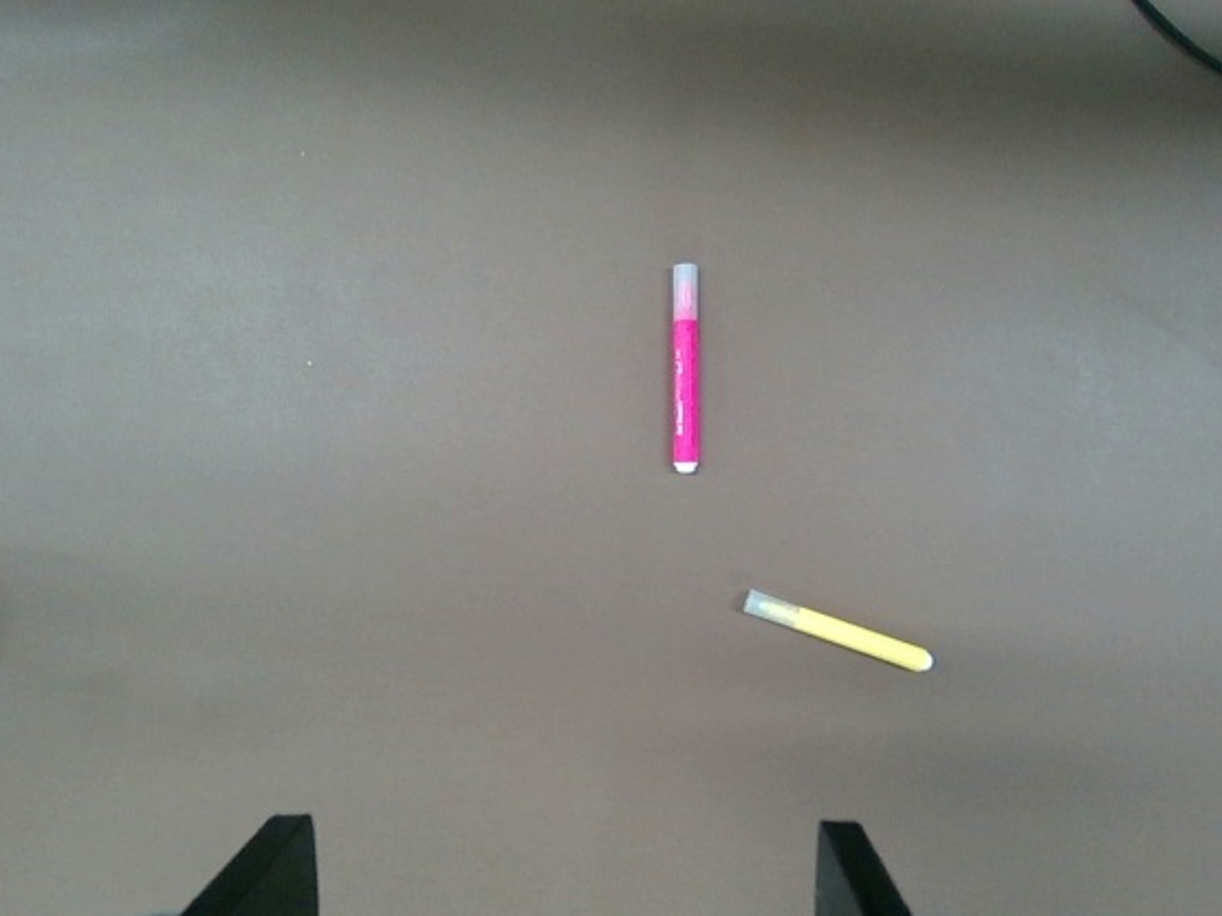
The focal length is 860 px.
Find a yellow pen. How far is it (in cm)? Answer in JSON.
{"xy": [787, 615], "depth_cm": 56.5}
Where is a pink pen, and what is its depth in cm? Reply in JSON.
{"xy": [683, 276], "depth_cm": 54.5}
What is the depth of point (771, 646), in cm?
57.3
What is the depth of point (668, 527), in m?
0.56
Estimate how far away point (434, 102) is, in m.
0.54
